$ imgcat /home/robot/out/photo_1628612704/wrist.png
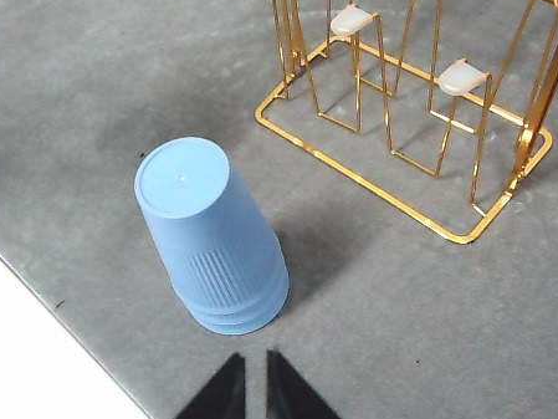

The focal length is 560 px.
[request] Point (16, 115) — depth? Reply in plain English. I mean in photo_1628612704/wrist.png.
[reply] The depth of point (16, 115) is 22.7 inches.
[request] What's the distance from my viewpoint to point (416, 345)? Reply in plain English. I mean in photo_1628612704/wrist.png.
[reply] Measured from the camera, point (416, 345) is 15.4 inches away.
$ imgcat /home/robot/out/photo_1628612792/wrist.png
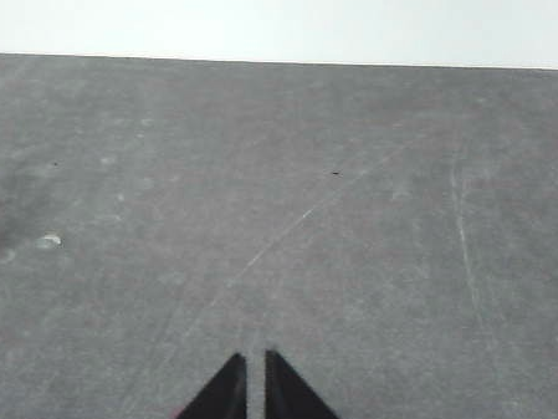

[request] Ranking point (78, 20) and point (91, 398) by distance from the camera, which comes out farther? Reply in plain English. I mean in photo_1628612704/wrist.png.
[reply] Of point (78, 20) and point (91, 398), the more distant from the viewpoint is point (78, 20).
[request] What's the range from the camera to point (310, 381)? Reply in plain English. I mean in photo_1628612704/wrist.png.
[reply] From the lens, point (310, 381) is about 15.3 inches away.
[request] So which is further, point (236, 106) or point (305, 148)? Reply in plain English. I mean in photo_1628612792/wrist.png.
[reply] Of point (236, 106) and point (305, 148), the one with the larger depth is point (236, 106).
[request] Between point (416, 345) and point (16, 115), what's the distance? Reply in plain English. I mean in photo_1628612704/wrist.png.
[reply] Point (416, 345) and point (16, 115) sit about 17.9 inches from each other.
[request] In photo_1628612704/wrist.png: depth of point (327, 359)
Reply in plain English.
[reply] Point (327, 359) appears at a camera distance of 15.5 inches.
